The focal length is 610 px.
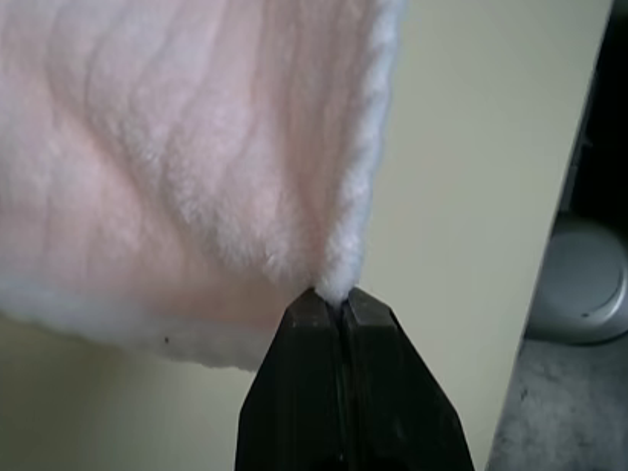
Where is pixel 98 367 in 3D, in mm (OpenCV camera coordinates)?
(-66, 41, 182)

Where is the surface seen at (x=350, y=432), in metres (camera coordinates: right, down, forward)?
(0.006, 0.032, 0.098)

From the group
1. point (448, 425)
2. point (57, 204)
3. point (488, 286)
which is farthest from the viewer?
point (488, 286)

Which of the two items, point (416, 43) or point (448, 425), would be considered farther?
point (416, 43)

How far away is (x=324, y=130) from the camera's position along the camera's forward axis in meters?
0.171

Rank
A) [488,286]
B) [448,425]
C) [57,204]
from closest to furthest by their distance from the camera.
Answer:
1. [448,425]
2. [57,204]
3. [488,286]

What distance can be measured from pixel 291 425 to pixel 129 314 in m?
0.090

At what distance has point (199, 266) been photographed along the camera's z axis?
0.551 ft

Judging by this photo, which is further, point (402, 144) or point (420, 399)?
point (402, 144)

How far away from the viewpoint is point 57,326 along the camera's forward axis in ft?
0.569

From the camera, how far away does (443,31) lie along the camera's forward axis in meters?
0.240

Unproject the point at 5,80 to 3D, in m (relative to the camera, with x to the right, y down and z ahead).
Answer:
(-0.090, -0.045, 0.172)

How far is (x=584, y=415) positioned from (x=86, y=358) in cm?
102.7

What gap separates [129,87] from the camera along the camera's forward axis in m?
0.174

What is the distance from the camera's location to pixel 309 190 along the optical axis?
166mm

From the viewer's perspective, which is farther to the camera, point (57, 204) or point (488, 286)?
point (488, 286)

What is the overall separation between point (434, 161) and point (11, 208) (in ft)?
0.498

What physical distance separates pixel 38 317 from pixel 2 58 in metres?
0.077

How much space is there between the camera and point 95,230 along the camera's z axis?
0.172 m

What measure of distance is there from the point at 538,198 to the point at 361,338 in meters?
0.172

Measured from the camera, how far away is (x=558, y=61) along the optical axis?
26.6 centimetres

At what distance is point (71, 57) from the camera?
17.3cm
